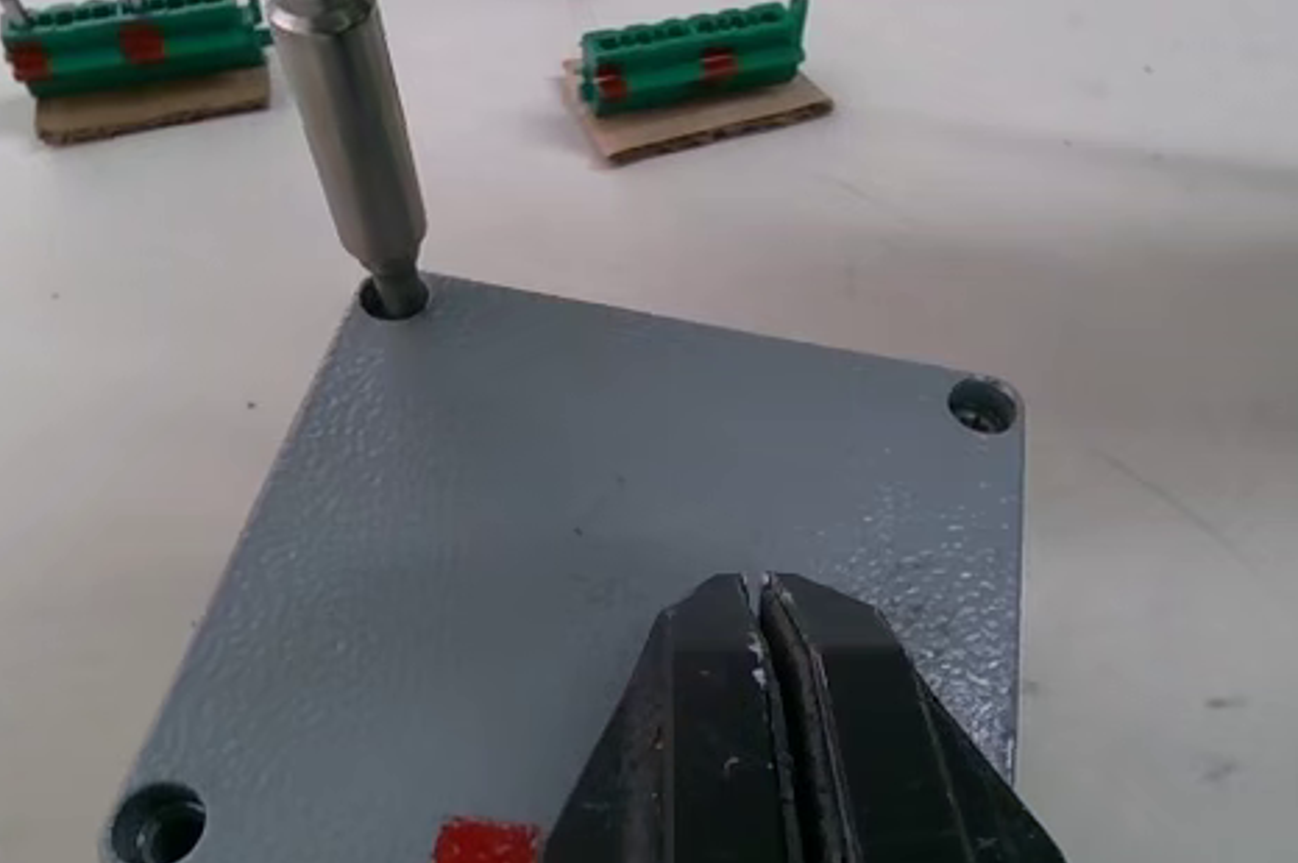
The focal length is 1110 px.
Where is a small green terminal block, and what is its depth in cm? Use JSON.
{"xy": [745, 45], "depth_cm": 22.4}
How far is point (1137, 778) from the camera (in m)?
0.157
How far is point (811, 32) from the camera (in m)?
0.250
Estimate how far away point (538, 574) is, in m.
0.108
